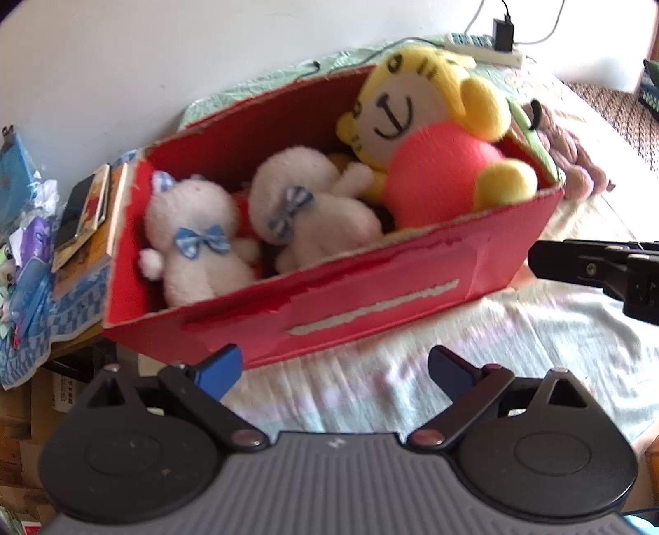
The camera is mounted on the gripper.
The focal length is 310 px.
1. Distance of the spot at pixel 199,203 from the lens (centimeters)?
approx. 20.6 cm
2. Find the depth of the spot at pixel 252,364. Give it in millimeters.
approx. 240 mm
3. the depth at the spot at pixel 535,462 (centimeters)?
approx. 4.4 cm
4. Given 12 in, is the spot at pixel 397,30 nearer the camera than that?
no
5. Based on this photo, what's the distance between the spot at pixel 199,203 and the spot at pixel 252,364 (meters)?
approx. 0.135 m
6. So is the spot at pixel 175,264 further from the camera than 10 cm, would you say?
yes
